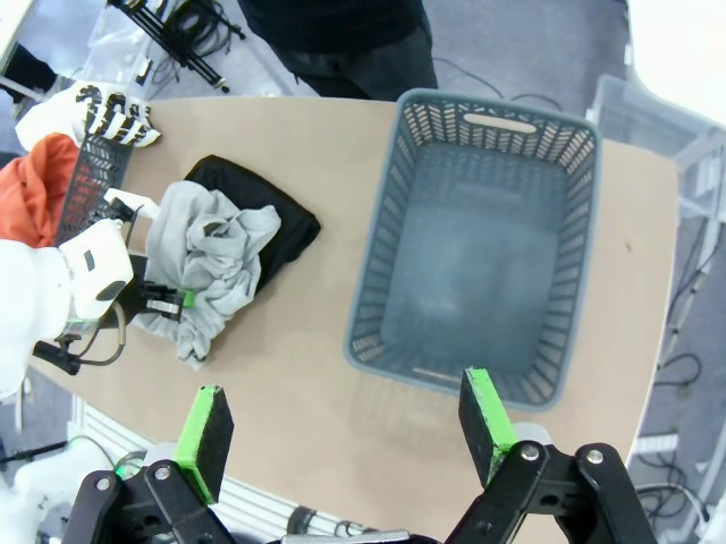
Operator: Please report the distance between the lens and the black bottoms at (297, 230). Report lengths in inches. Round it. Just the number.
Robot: 21
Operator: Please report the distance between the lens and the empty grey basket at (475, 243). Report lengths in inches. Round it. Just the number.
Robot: 20
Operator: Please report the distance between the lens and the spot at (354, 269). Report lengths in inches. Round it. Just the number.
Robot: 21
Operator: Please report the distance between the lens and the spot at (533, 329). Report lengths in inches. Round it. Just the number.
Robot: 19
